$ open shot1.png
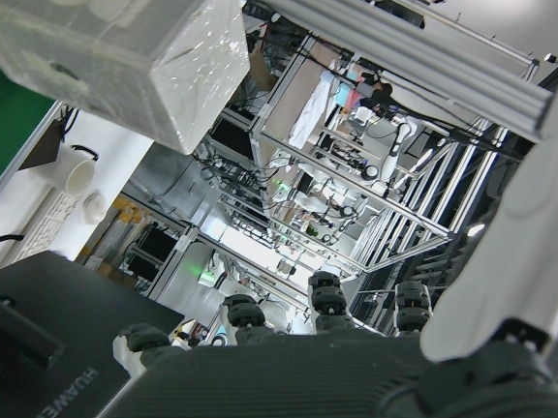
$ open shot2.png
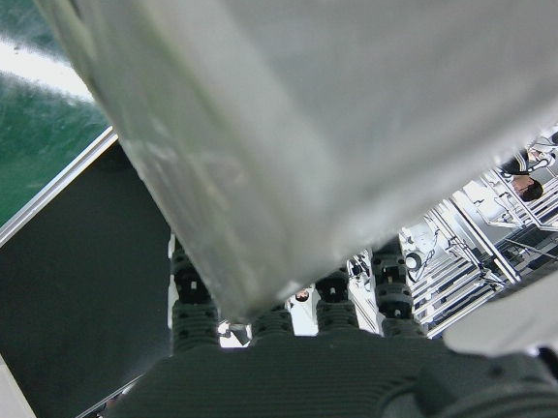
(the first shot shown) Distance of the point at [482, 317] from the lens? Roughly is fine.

9cm

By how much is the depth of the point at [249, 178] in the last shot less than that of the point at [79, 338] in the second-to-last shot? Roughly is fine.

57cm

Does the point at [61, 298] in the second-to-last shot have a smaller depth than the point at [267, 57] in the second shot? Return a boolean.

False

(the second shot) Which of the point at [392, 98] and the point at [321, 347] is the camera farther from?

The point at [392, 98]

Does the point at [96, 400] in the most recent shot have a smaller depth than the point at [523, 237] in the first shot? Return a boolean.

False

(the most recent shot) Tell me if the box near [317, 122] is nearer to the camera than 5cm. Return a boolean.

False

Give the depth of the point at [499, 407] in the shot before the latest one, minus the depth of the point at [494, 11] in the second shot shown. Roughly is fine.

-4cm

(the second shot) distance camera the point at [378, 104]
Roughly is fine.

11cm

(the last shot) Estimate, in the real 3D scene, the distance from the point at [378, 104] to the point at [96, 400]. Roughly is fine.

40cm

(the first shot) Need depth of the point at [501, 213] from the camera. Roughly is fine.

9cm

